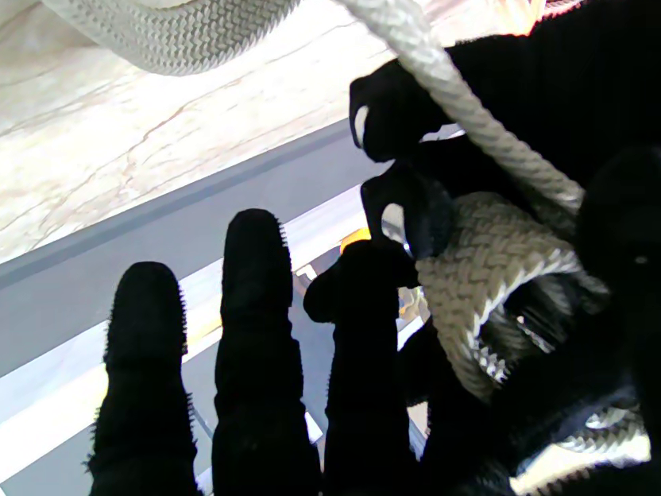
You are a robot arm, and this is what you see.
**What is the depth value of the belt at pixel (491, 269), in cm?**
10.1 centimetres

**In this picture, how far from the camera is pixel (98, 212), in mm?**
387 millimetres

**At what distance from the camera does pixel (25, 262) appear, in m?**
0.377 metres

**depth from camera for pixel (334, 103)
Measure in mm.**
492 millimetres

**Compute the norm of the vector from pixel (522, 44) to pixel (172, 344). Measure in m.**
0.124 metres

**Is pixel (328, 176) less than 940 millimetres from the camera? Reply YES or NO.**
YES

